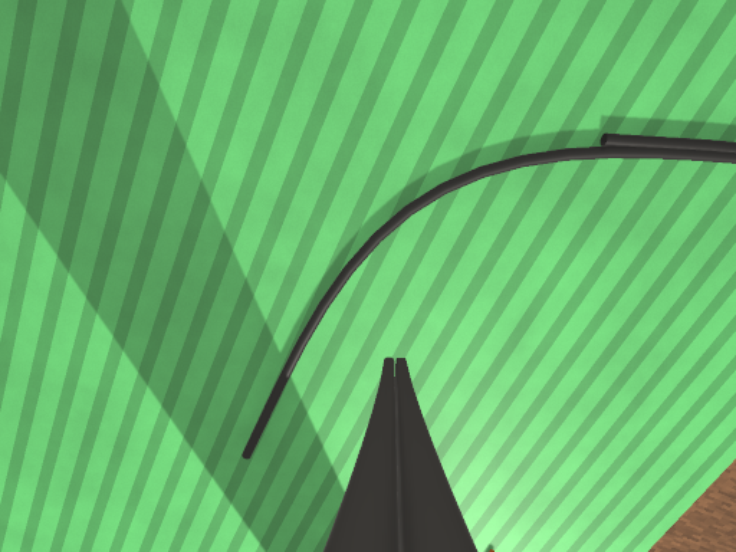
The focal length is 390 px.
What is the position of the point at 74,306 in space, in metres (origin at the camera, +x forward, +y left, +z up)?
(0.227, 0.169, -0.018)

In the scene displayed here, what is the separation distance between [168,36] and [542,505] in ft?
1.21

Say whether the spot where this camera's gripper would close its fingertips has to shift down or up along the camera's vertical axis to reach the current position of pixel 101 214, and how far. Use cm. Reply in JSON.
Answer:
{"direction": "up", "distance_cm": 6.6}

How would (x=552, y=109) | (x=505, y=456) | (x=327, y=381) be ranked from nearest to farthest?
(x=552, y=109)
(x=327, y=381)
(x=505, y=456)

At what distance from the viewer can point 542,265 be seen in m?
0.23

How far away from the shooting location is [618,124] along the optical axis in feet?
0.66

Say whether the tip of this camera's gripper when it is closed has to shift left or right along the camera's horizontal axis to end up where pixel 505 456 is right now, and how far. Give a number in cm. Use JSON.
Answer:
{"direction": "right", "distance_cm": 8.5}

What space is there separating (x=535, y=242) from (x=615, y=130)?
0.07 meters

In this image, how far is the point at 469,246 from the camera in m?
0.22

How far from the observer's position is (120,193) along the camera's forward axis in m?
0.21

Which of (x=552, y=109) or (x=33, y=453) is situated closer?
(x=552, y=109)

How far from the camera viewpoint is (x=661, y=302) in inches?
9.22

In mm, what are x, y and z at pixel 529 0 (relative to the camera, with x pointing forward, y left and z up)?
(183, -75, 128)

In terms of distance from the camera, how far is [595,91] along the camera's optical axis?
7.71 inches

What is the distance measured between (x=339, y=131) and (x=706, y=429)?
12.07 inches

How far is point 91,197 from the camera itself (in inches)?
8.16

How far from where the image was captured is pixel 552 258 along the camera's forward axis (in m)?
0.22

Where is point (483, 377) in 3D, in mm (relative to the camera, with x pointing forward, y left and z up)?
(248, -73, -64)

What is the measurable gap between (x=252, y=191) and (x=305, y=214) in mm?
30

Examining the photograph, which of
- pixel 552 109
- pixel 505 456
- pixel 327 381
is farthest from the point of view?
pixel 505 456

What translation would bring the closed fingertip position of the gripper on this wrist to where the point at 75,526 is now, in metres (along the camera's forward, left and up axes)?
(0.147, 0.218, -0.146)

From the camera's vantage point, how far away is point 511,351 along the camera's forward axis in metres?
0.24

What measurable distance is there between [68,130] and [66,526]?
0.27 metres

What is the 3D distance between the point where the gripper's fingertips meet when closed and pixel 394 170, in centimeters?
11.4

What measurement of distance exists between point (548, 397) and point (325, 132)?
212mm

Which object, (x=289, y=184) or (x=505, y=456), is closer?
(x=289, y=184)
